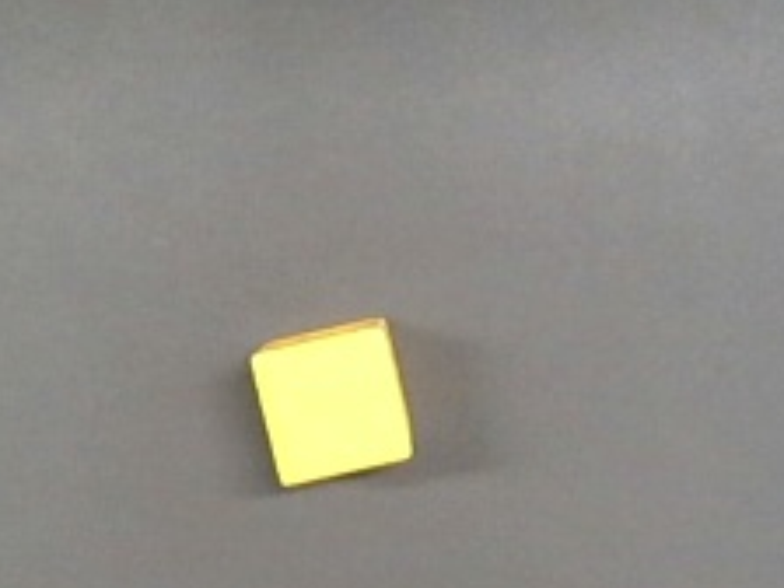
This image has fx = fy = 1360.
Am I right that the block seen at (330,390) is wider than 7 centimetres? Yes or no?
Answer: no
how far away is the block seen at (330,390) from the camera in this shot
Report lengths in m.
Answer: 0.487 metres
